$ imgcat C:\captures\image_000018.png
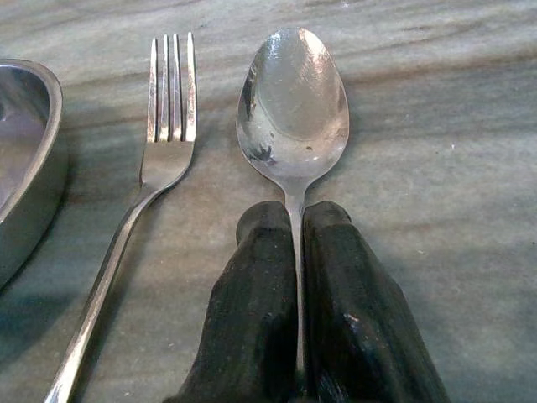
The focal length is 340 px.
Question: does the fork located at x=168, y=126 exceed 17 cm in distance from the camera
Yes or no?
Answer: No

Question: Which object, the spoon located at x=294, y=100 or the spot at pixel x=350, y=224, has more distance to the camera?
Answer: The spoon located at x=294, y=100

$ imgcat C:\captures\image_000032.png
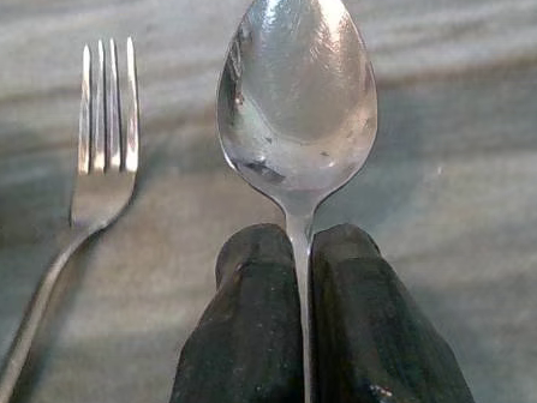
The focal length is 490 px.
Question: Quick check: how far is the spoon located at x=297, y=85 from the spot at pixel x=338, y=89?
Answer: Around 1.0 cm

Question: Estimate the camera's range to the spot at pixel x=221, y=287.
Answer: Around 8.2 cm

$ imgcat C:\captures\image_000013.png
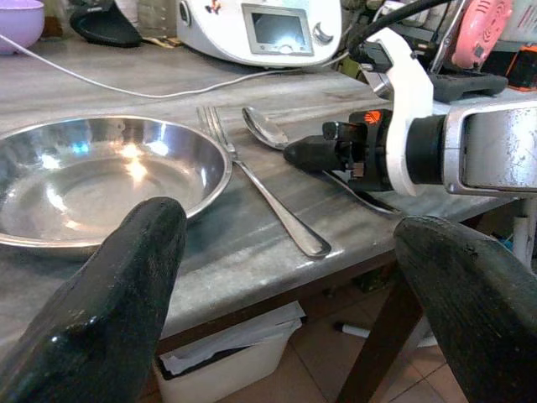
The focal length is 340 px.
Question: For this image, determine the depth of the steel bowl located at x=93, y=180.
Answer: Around 24.6 cm

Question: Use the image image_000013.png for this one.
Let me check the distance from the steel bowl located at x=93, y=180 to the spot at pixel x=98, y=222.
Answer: Around 4.4 cm

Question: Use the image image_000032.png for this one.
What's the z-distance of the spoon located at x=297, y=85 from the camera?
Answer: Around 12.0 cm

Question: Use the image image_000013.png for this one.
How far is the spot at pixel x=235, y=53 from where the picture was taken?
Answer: Around 52.3 cm

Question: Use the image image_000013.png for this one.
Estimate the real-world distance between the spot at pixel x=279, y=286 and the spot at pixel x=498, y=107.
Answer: Around 15.7 cm

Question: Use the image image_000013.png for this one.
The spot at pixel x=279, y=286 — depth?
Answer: Around 20.3 cm

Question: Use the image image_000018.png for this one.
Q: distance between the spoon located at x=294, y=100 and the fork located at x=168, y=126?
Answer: Around 5.0 cm

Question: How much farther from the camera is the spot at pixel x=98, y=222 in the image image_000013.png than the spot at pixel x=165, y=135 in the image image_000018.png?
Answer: 8.7 cm

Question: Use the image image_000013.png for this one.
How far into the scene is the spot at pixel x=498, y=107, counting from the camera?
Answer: Around 18.2 cm

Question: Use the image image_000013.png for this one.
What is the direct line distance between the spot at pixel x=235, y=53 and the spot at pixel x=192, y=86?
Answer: Around 10.2 cm

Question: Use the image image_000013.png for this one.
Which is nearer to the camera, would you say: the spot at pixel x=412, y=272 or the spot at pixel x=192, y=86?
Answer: The spot at pixel x=412, y=272

